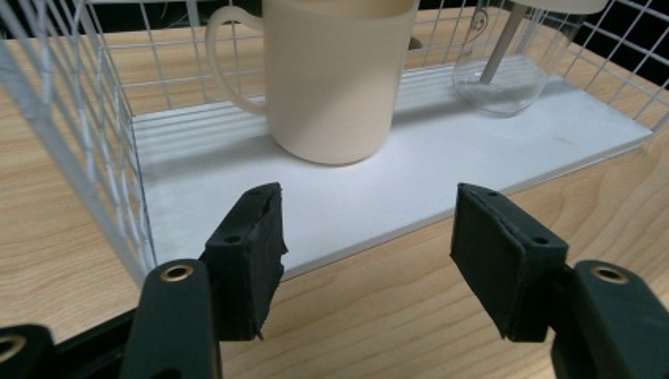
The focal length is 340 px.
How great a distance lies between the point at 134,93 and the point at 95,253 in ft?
0.50

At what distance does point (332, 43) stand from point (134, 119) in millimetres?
154

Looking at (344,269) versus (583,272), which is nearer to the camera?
(583,272)

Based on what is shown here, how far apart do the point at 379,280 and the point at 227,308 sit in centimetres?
12.5

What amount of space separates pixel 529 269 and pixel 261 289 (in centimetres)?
5.8

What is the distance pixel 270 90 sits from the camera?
201 millimetres

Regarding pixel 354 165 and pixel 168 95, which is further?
pixel 168 95

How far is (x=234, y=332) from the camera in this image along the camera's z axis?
7.5cm

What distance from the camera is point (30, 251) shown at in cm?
17.5

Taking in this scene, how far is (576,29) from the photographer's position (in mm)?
235

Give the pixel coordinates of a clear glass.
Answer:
(505, 75)

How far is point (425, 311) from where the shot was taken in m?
0.18

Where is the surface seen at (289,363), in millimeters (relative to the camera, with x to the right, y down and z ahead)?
(-20, 78, 154)

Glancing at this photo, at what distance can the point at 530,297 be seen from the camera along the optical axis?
0.233 feet

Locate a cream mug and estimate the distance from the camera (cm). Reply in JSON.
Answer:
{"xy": [335, 75], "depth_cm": 17.6}

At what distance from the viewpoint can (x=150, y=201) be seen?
0.19 metres

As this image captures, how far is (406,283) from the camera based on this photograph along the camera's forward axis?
0.19 m

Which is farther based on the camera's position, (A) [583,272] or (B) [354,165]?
(B) [354,165]

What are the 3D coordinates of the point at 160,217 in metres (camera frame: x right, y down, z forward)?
(-0.093, 0.014, 0.181)
